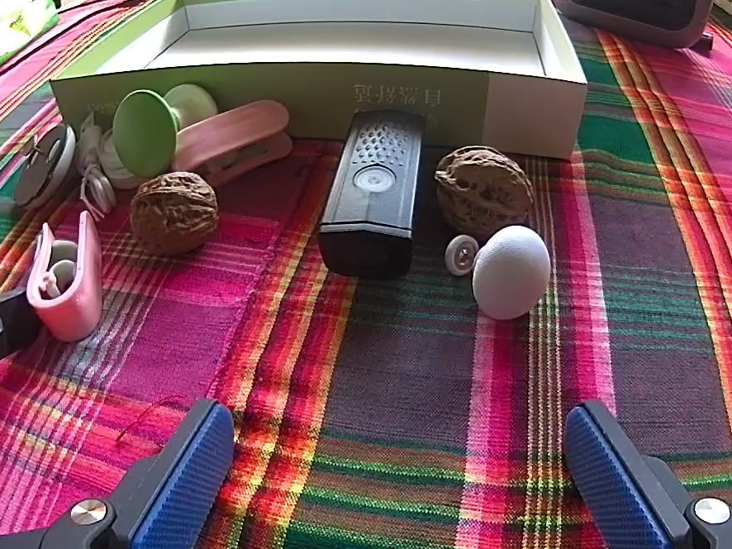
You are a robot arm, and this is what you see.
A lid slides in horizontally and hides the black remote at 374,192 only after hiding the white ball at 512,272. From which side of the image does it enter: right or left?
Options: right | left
right

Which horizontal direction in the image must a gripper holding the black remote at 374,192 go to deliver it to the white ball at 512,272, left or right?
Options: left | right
right

